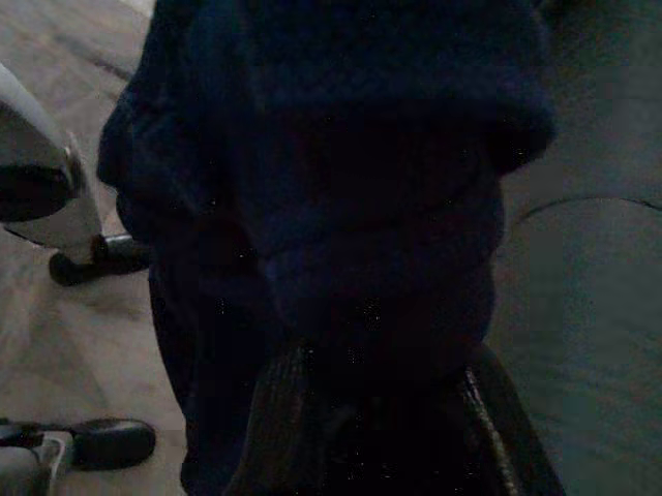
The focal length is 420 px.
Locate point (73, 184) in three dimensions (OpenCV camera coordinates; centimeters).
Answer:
(-23.5, -5.3, 38.0)

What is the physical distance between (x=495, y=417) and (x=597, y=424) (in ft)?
1.15

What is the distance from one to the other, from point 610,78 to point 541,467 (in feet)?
1.90

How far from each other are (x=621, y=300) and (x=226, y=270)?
1.304 ft

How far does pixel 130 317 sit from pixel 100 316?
43 mm

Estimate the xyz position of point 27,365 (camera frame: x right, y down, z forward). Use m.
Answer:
(-0.436, 0.176, 0.597)

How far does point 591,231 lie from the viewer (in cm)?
40.9

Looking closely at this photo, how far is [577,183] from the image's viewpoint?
446mm

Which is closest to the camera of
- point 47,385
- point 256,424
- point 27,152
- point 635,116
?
point 256,424

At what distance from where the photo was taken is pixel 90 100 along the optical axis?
72.2cm

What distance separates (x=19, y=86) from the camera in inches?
12.44

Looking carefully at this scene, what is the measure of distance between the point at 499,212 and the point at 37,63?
90.7 cm

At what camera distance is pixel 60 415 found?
1.919 ft

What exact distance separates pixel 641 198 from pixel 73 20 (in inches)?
36.62

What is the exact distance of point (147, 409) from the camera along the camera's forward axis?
0.61 m

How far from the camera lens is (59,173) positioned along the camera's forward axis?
35.9 centimetres

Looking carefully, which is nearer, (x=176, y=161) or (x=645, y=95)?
(x=176, y=161)

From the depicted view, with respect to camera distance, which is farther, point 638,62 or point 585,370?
point 638,62

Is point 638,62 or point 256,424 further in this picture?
point 638,62

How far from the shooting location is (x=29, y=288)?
631 mm

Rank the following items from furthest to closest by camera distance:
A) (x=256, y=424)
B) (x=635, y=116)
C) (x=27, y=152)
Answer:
1. (x=635, y=116)
2. (x=27, y=152)
3. (x=256, y=424)

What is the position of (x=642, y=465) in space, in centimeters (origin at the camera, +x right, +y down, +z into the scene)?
(23.8, 17.0, 31.7)

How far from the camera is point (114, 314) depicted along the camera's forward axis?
0.64 m
